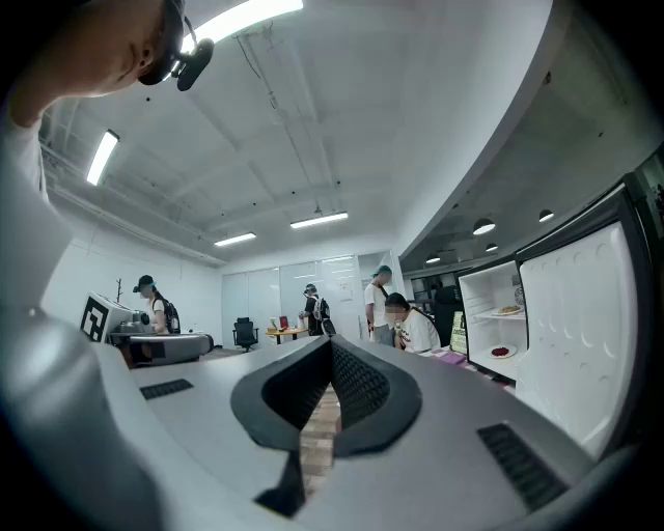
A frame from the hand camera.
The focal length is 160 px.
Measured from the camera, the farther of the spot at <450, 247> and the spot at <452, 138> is the spot at <450, 247>.
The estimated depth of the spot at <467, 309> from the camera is 0.60 m.
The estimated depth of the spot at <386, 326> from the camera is 1.57 m.
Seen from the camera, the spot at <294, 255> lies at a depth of 4.42 m.
